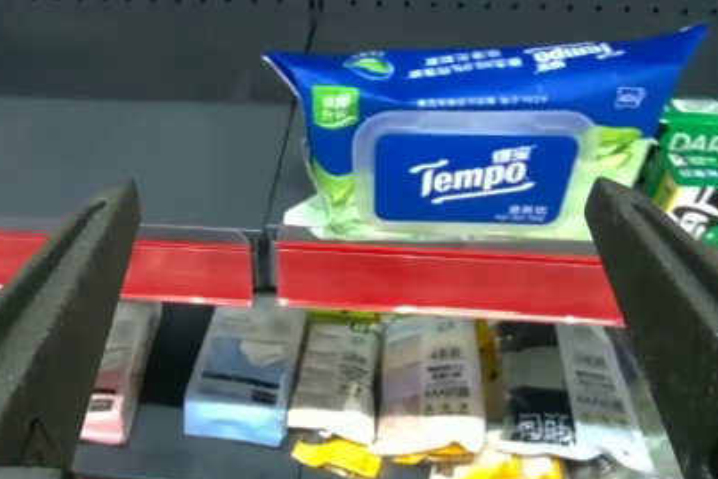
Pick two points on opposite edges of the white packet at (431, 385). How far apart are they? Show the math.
Physical size ≈ 11.2 cm
Endpoints: (382, 385), (481, 385)
Apparent size = 481 - 382 = 99 px
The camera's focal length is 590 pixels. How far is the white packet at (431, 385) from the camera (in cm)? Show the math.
Distance = focal length * physical size / apparent size = 590 * 11.2 / 99 = 66.7 cm
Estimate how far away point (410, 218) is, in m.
0.298
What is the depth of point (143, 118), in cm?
43.7
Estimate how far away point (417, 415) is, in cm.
63.2
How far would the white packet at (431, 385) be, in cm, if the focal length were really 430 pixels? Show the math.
Distance = focal length * physical size / apparent size = 430 * 11.2 / 99 = 48.6 cm
